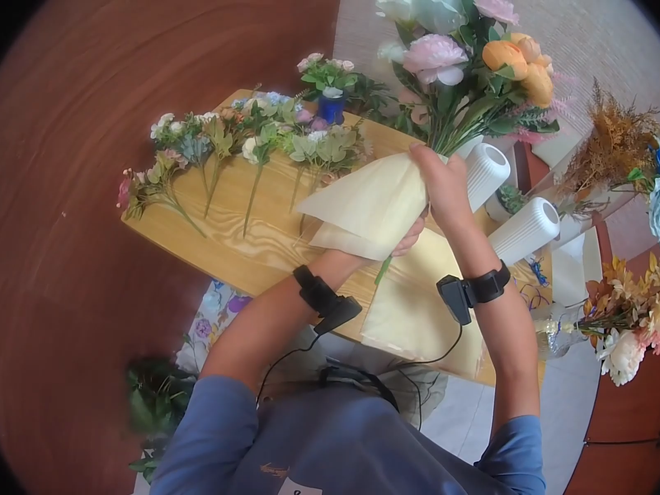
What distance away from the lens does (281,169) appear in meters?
0.593

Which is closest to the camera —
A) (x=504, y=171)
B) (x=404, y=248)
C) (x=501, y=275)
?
(x=501, y=275)

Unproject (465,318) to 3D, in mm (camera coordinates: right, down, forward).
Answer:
(183, 95, 299)

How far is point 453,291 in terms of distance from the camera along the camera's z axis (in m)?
0.299

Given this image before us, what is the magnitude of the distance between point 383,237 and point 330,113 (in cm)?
51.1

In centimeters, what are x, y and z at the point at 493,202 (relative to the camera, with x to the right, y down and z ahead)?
(45.3, -13.0, 59.5)

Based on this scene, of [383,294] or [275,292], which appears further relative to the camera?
[383,294]

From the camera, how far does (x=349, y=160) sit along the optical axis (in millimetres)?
584

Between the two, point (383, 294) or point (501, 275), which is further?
point (383, 294)

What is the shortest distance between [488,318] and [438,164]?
211 millimetres

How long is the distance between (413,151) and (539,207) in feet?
1.068

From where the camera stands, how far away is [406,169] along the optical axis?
11.97 inches

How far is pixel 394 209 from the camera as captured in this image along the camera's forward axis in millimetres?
297

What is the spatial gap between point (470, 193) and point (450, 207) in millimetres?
248

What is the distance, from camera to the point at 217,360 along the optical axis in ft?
0.909

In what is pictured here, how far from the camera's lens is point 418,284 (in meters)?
0.478

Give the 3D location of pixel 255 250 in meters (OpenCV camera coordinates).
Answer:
(-0.151, 0.006, 0.499)

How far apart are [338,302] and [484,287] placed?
196 mm

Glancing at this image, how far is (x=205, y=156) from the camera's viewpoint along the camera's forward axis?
1.879 feet

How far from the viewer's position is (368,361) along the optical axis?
1.053m

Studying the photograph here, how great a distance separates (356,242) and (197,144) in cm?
54.0

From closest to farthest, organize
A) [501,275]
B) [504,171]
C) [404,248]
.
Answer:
[501,275] < [404,248] < [504,171]

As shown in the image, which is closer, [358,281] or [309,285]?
[309,285]
